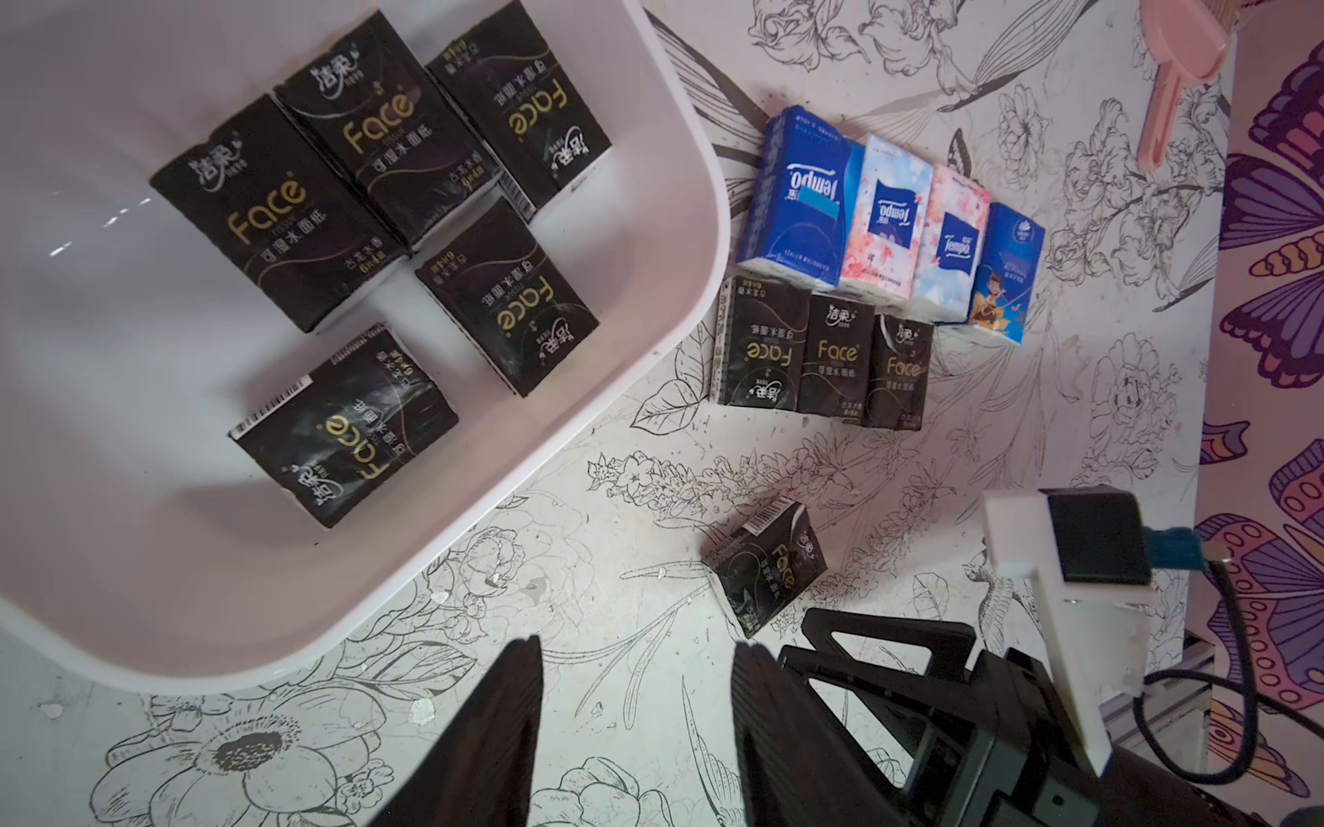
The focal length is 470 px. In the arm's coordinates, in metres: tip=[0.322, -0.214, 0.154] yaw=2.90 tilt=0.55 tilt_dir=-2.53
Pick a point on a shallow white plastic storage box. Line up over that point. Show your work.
Shallow white plastic storage box: pixel (176, 581)
Going straight down, the gripper lands at: (530, 498)
Error right in the image ≈ -0.122 m
Error up in the image ≈ -0.008 m
Image right, in the arm's axes = (cos(yaw), sin(yaw)) = (cos(2.90), sin(2.90)) = (-0.971, 0.239)
Image up, in the arm's axes = (-sin(yaw), cos(yaw)) = (-0.239, -0.971)
Move = error right × image right + error up × image up = -0.122 × (-0.971, 0.239) + (-0.008) × (-0.239, -0.971) = (0.120, -0.021) m
Goal = tip + move = (0.322, -0.214) + (0.120, -0.021) = (0.442, -0.235) m
Length of the move = √(0.120² + (-0.021)²) = 0.122 m
Lined up already (within 0.02 m)? 0.122 ≥ 0.02, so no
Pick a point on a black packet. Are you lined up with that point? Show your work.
Black packet: pixel (365, 411)
Going straight down, the gripper lands at: (530, 498)
Error right in the image ≈ -0.064 m
Error up in the image ≈ 0.044 m
Image right, in the arm's axes = (cos(yaw), sin(yaw)) = (cos(2.90), sin(2.90)) = (-0.971, 0.239)
Image up, in the arm's axes = (-sin(yaw), cos(yaw)) = (-0.239, -0.971)
Move = error right × image right + error up × image up = -0.064 × (-0.971, 0.239) + 0.044 × (-0.239, -0.971) = (0.052, -0.058) m
Goal = tip + move = (0.322, -0.214) + (0.052, -0.058) = (0.374, -0.272) m
Length of the move = √(0.052² + (-0.058)²) = 0.078 m
Lined up (within 0.02 m)? 0.078 ≥ 0.02, so no
